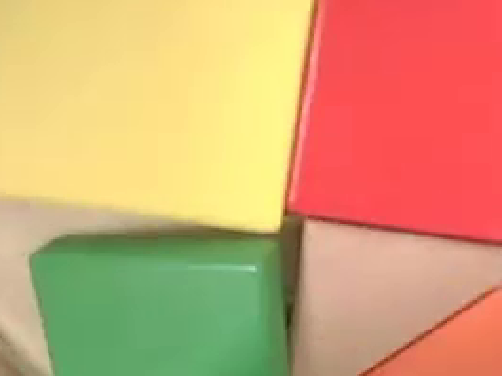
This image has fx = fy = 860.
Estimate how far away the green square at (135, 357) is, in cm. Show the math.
True span ~ 3.7 cm
Edges: (50, 359), (289, 355)
Span in pixels = sqrt((289 - 50)**2 + (359 - 355)**2) = 239 px
Distance = focal length * true span / span in pixels = 860 * 3.7 / 239 = 13.3 cm
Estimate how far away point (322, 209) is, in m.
0.125
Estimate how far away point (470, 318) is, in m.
0.132
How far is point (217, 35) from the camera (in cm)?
11.6
